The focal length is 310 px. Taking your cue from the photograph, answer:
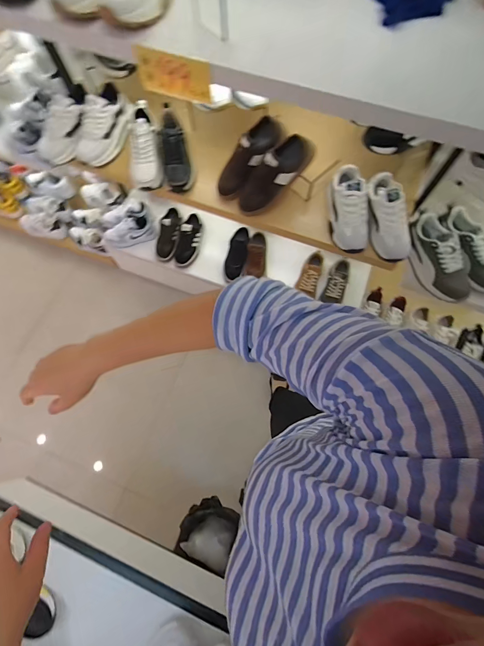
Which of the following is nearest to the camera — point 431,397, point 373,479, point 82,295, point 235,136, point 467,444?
point 467,444

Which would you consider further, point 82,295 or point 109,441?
point 82,295

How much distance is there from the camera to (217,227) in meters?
1.385

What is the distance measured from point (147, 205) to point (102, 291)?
0.634 meters

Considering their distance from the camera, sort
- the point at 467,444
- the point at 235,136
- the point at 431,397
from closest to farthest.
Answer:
the point at 467,444 < the point at 431,397 < the point at 235,136

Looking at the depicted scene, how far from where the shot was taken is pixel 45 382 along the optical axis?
15.96 inches

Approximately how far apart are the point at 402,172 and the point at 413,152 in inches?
2.63

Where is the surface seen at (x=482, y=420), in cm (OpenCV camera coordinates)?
(13.1, 5.3, 17.0)

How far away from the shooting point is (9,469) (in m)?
1.639

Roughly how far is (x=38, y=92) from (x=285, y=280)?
50.02 inches

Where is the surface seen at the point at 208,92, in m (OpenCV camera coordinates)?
(-0.068, -0.466, 0.630)

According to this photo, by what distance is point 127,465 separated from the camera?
1.372m

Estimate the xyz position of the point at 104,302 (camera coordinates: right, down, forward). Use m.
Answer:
(-0.798, -0.117, 1.805)

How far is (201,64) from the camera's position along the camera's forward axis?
58.8 cm

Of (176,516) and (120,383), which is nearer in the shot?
(176,516)

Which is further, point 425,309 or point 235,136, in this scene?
point 425,309

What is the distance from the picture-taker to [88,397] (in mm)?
1409

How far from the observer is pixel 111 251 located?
4.956 ft

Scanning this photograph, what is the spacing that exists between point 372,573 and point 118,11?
881 millimetres

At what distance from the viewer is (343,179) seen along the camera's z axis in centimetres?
94.6

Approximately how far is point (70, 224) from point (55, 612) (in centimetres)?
159.0

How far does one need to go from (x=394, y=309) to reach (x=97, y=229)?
1514 millimetres

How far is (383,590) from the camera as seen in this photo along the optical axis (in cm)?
18.7
